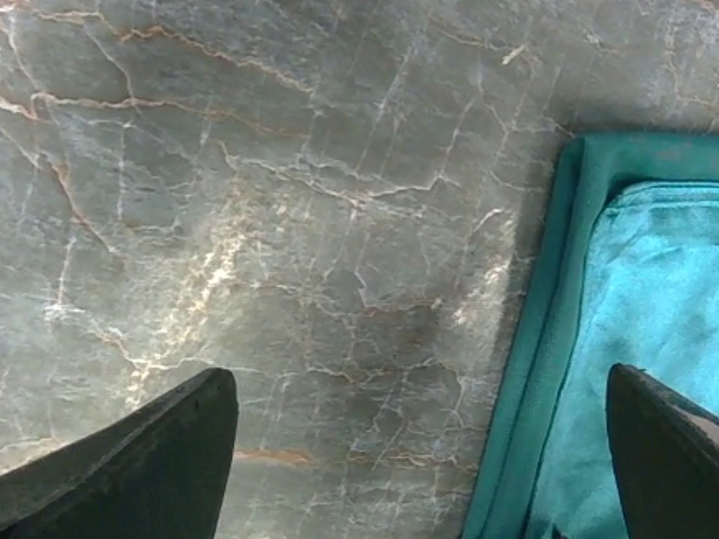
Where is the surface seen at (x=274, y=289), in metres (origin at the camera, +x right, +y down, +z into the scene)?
(-0.022, 0.005, 0.192)

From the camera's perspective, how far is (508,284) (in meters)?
0.213

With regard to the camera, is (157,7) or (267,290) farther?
(267,290)

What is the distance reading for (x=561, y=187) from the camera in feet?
0.655

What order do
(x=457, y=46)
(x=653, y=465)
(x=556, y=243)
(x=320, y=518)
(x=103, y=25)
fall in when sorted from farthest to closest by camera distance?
(x=320, y=518)
(x=556, y=243)
(x=457, y=46)
(x=103, y=25)
(x=653, y=465)

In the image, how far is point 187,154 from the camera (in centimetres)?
16.9

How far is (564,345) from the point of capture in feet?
0.720

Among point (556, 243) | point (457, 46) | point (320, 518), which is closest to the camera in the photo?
point (457, 46)

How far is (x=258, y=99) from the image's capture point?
0.168 meters

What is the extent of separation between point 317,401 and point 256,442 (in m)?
0.022

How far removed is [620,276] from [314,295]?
98 millimetres

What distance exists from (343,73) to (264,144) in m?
0.025

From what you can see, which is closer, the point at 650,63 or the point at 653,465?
the point at 653,465

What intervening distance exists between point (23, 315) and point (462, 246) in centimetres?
11.3

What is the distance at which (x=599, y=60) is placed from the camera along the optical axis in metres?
0.187

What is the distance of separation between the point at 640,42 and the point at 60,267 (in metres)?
0.159

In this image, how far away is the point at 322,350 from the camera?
0.205 meters

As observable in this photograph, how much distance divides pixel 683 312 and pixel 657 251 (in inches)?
1.25

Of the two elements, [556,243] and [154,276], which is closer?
[154,276]

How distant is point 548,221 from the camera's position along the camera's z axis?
20.5 centimetres

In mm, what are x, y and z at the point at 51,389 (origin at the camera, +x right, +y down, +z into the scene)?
(-77, 31, 187)

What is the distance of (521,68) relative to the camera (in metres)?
0.182

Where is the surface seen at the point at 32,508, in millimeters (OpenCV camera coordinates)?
(-37, 27, 82)
